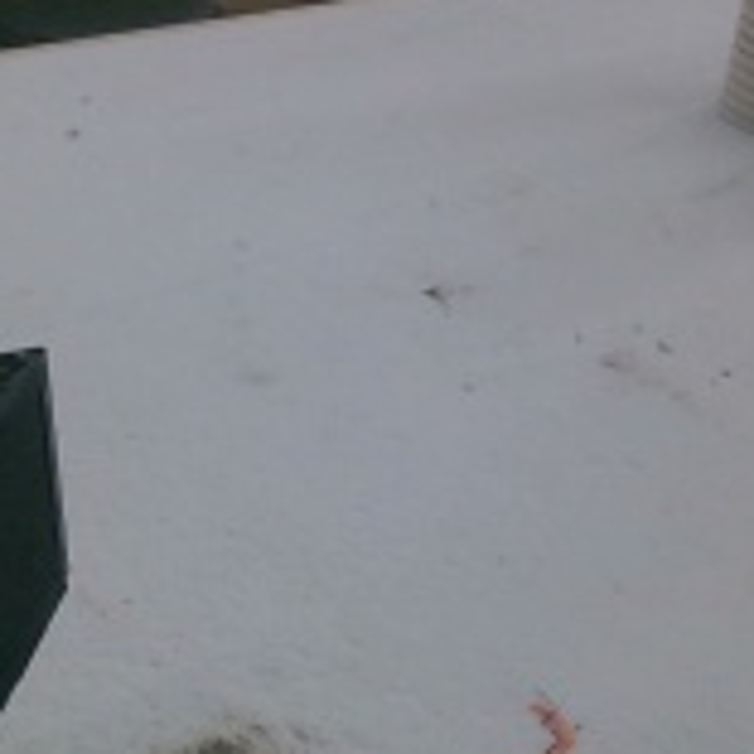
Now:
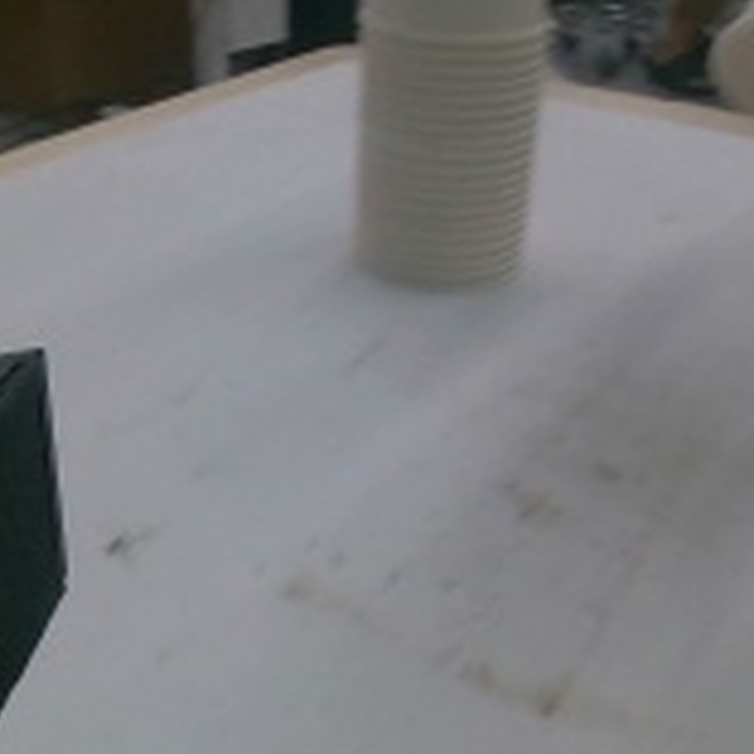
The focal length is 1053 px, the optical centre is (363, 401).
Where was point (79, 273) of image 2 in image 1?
[430, 81]
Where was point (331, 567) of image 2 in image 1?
[656, 351]
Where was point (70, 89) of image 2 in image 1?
hidden
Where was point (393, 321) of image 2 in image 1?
out of view
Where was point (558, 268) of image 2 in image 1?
out of view
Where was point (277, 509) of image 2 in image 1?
[605, 294]
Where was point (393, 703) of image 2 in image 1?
[709, 476]
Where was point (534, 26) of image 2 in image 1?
out of view
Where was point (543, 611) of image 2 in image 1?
out of view
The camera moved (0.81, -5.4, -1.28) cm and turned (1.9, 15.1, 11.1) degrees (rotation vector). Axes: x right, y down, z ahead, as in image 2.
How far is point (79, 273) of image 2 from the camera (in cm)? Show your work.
Same point in image 1: (430, 81)
Lens distortion: small
Without the rotation = (430, 81) rotated by (-1.9, -15.1, -11.1) degrees = (91, 131)
Parallax in y = 131 − 273 = -142 px
Pixels from centre = 131 − 401 = -270 px
Depth = (focal length × move down − pixels from centre × move ahead) ÷ parallax = (1053 × (-5.4) − (-270) × (-1.28)) ÷ (-142) = (-5686.2 − 345.6) ÷ (-142) = -6031.8 ÷ (-142) = 42.5 cm
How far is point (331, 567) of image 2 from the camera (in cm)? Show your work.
Same point in image 1: (656, 351)
Lens distortion: small
Without the rotation = (656, 351) rotated by (-1.9, -15.1, -11.1) degrees = (362, 360)
Parallax in y = 360 − 567 = -207 px
Pixels from centre = 360 − 401 = -41 px
Depth = (focal length × move down − pixels from centre × move ahead) ÷ parallax = (1053 × (-5.4) − (-41) × (-1.28)) ÷ (-207) = (-5686.2 − 52.48) ÷ (-207) = -5738.68 ÷ (-207) = 27.7 cm
